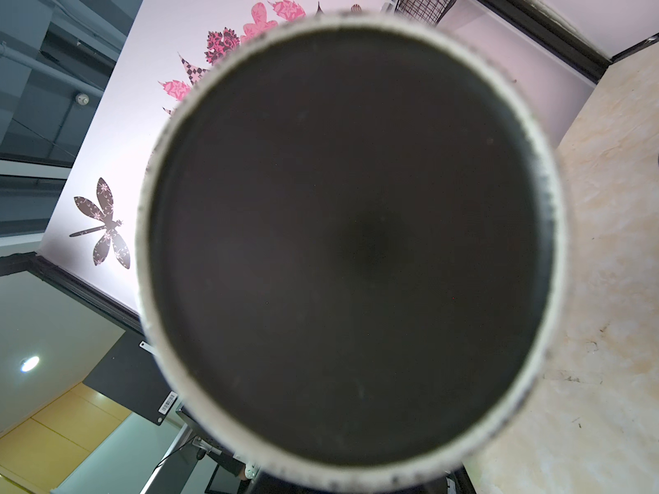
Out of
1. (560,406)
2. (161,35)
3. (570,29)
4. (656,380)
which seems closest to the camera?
(656,380)

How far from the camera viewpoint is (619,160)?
0.403 m

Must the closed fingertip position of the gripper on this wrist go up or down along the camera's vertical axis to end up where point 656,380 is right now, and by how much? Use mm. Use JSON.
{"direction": "down", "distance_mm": 69}

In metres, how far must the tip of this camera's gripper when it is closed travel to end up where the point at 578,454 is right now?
0.349

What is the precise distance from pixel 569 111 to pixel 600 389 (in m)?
0.545

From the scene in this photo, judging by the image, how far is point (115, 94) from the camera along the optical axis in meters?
0.639

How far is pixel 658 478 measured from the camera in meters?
0.225

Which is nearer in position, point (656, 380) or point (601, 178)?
point (656, 380)

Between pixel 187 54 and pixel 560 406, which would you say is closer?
pixel 560 406

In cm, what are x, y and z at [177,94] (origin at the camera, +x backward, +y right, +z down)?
(-63.6, -34.6, -32.5)

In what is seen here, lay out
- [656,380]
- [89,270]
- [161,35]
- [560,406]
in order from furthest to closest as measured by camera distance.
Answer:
[89,270]
[161,35]
[560,406]
[656,380]

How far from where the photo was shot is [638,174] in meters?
0.365

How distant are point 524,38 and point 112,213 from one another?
3.276 ft

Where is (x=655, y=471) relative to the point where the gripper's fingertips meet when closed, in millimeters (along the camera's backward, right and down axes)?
(-132, 270, 128)

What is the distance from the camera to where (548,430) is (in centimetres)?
31.9

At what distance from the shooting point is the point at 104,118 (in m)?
0.648

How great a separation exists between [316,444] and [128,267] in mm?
800

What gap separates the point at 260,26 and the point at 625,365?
80.2cm

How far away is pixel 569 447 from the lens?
292 mm

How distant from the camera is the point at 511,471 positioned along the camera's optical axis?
337 mm

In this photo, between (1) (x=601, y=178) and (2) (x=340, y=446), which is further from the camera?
(1) (x=601, y=178)

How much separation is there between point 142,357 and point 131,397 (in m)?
0.091

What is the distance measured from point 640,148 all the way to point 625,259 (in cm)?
17.7

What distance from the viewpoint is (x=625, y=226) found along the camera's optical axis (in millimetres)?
349

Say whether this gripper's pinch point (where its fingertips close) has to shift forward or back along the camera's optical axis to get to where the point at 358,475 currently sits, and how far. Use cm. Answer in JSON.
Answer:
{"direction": "back", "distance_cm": 3.4}

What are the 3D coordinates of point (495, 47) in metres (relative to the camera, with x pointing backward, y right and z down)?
(-0.559, 0.351, -0.392)

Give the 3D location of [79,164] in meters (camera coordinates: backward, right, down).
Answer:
(-0.669, -0.589, -0.181)
